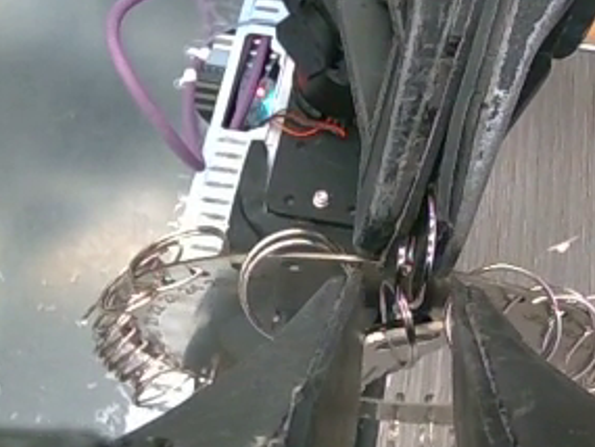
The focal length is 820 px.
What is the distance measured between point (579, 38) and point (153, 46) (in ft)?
1.399

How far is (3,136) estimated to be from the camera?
0.550 meters

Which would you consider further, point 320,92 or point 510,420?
point 320,92

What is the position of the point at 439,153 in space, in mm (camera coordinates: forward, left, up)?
(145, -26, 13)

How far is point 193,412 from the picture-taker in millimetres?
88

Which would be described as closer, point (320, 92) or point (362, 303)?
point (362, 303)

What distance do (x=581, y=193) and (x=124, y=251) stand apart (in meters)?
0.295

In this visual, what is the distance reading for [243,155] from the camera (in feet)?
1.792

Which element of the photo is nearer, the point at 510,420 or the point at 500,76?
the point at 510,420

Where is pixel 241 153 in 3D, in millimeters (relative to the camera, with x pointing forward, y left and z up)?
(546, 35, 46)

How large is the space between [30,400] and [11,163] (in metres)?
0.151

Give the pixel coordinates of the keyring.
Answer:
[593, 328]

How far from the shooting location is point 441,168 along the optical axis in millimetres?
143

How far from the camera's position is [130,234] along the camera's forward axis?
0.522 meters

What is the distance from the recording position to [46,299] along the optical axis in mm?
505

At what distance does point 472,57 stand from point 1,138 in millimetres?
462

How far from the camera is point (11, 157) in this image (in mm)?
544

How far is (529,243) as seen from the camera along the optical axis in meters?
0.513
